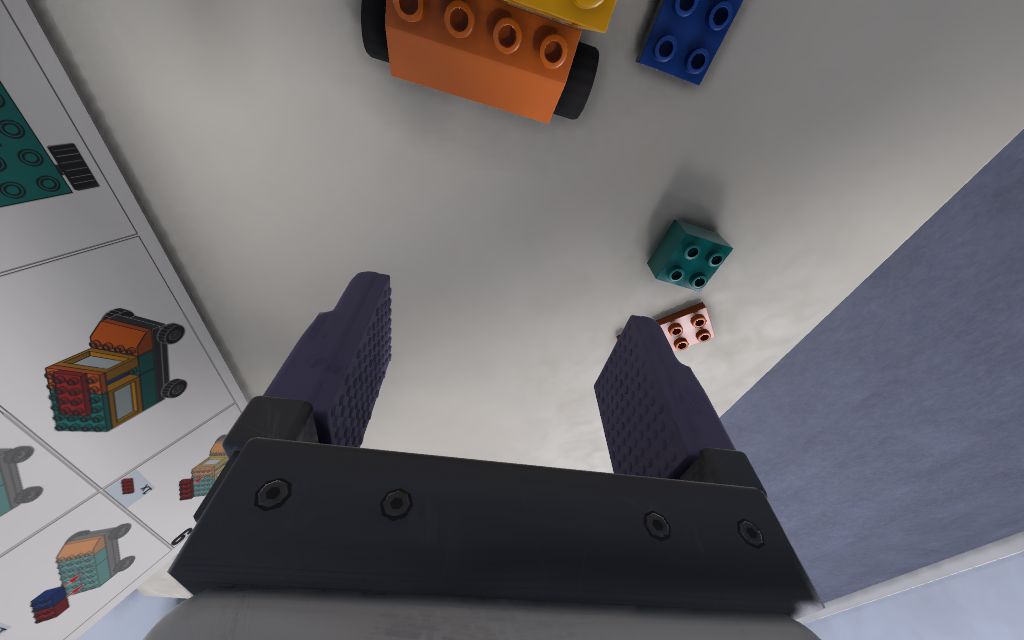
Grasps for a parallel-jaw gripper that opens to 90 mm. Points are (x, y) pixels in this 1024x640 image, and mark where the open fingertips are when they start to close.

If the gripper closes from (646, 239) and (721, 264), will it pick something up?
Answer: Yes

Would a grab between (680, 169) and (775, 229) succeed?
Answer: No

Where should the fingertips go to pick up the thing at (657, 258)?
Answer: [[636, 224], [725, 276]]

